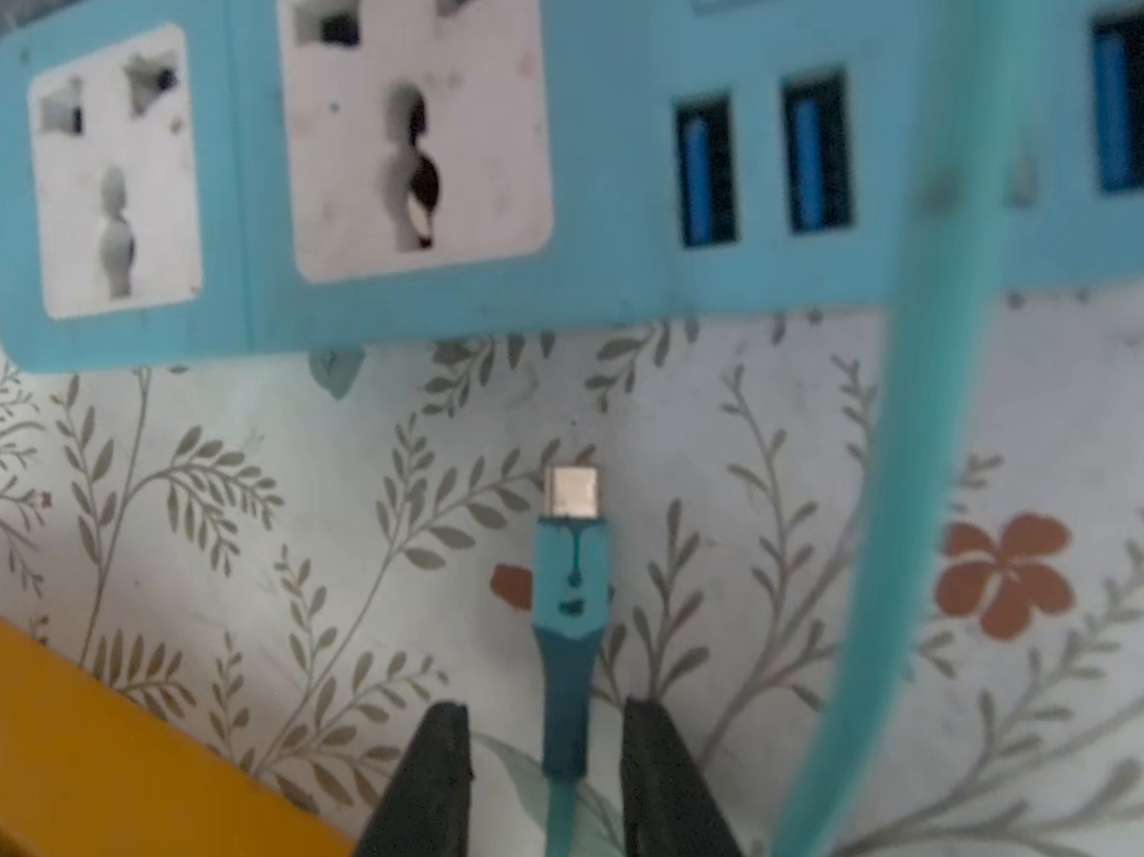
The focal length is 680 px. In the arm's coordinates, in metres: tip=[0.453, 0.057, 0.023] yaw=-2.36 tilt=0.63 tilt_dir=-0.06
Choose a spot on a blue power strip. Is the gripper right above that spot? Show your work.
Blue power strip: pixel (631, 292)
Where the gripper would land: (562, 732)
Gap right in the image ≈ 0.020 m
Gap up in the image ≈ 0.058 m
Image right, in the arm's axes = (cos(yaw), sin(yaw)) = (cos(-2.36), sin(-2.36)) = (-0.710, -0.704)
Image up, in the arm's axes = (-sin(yaw), cos(yaw)) = (0.704, -0.710)
Move = gap right × image right + gap up × image up = 0.020 × (-0.710, -0.704) + 0.058 × (0.704, -0.710) = (0.027, -0.055) m
New position = tip + move = (0.453, 0.057) + (0.027, -0.055) = (0.480, 0.002) m
Length of the move = √(0.027² + (-0.055)²) = 0.061 m
Lined up (within 0.02 m)? 0.061 ≥ 0.02, so no
